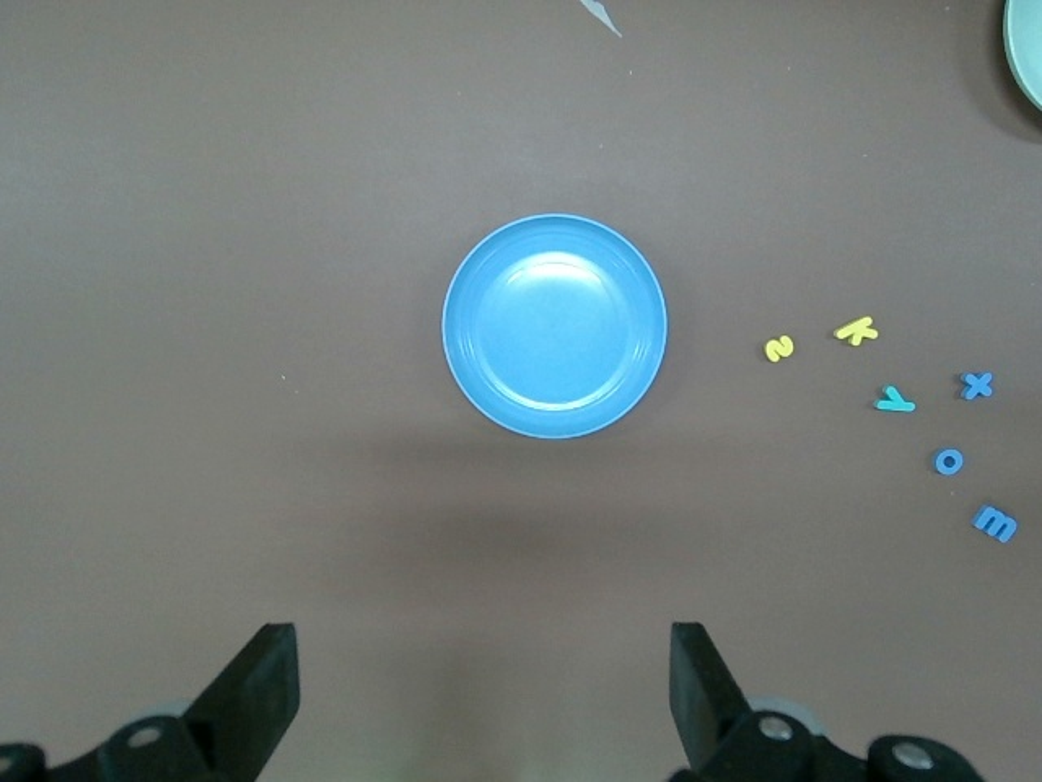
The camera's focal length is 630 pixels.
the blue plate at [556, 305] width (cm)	20
